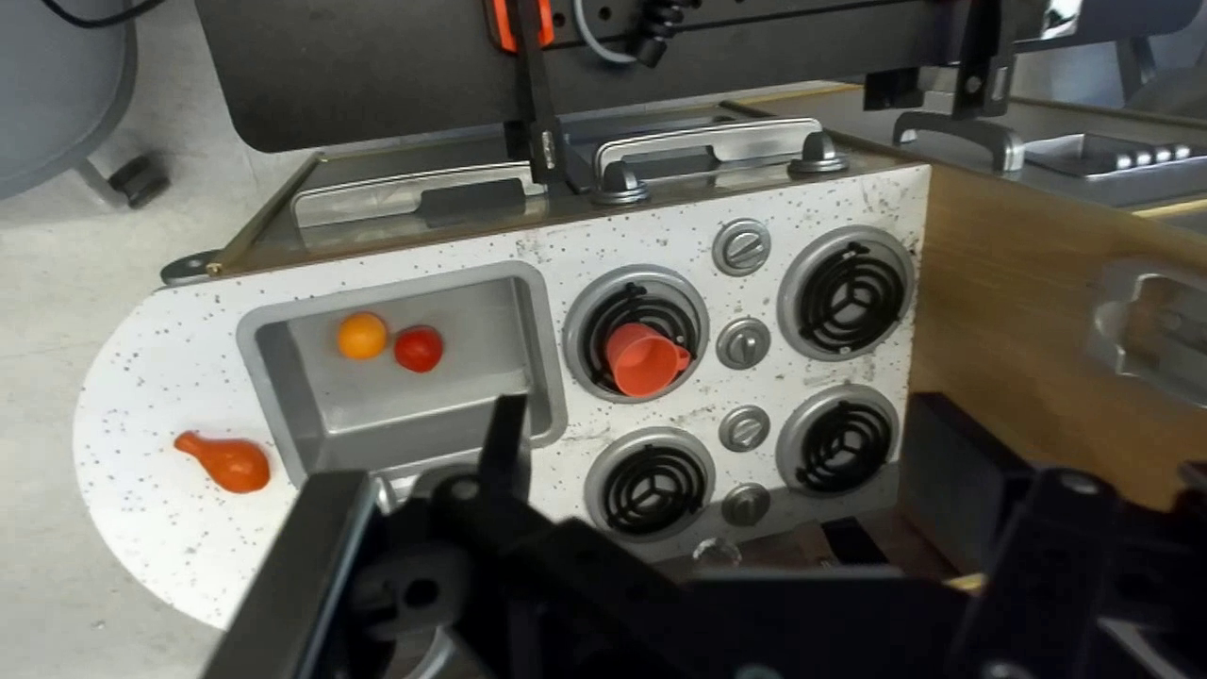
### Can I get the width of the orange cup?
roughly 0.062 m

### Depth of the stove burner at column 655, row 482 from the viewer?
roughly 0.655 m

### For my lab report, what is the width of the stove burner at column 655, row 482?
roughly 0.104 m

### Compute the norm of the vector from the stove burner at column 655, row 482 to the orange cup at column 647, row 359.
roughly 0.150 m

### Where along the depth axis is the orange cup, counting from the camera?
roughly 0.565 m

